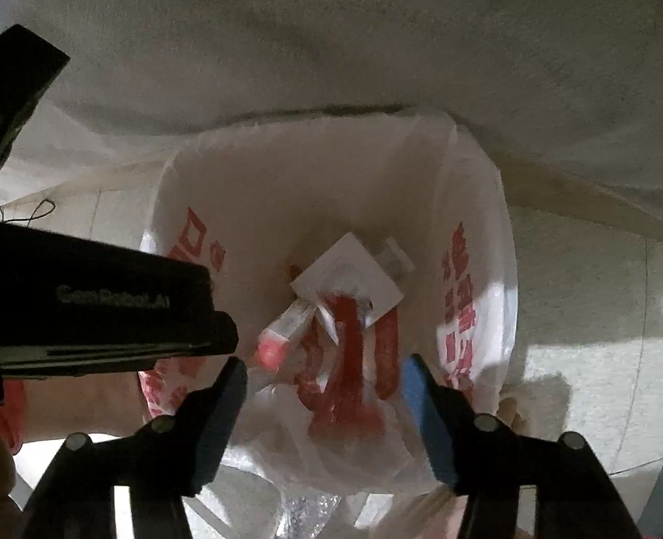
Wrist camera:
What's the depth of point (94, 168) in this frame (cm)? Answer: Maybe 23.0 centimeters.
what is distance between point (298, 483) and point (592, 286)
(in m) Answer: Best guess: 0.439 meters.
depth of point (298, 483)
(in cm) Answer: 14.8 centimeters from the camera.
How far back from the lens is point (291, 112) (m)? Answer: About 0.182 meters from the camera.
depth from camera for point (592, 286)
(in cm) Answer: Point (592, 286) sits about 33.6 centimeters away.
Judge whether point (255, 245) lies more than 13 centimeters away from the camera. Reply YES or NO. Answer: YES.
